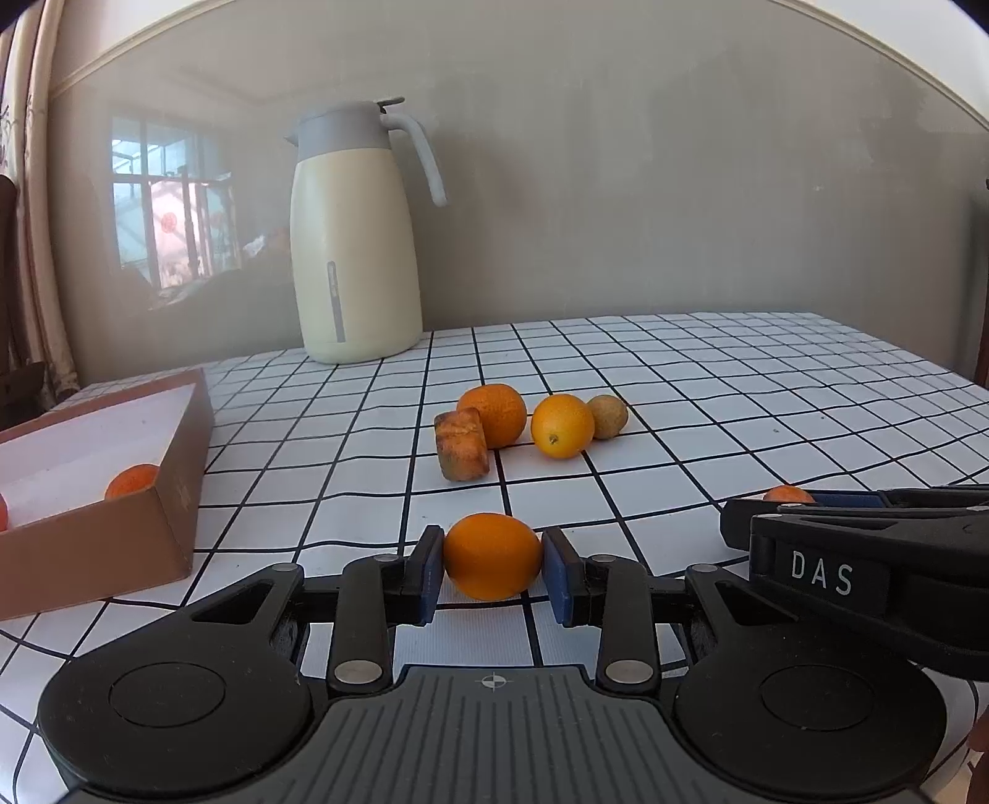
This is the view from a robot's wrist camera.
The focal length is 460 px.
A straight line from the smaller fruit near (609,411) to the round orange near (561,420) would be 0.04m long.
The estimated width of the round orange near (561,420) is 0.03m.
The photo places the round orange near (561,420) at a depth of 0.23m.
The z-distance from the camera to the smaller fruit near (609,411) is 0.25m.
